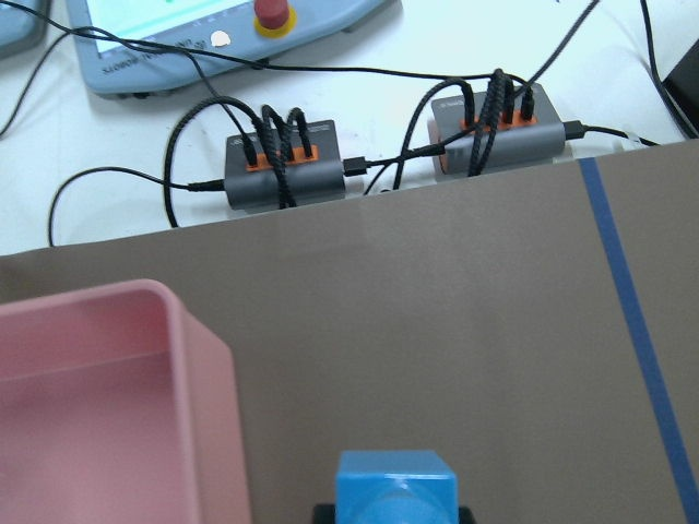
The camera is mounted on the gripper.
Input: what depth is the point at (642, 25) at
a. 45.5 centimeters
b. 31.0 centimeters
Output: a
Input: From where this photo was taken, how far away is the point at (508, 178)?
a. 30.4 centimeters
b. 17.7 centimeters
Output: a
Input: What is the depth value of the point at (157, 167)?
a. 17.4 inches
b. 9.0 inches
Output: a
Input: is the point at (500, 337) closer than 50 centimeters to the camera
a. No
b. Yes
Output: b
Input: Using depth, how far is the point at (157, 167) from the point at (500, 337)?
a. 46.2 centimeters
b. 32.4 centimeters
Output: b
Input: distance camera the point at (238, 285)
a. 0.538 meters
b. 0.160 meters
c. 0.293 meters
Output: c
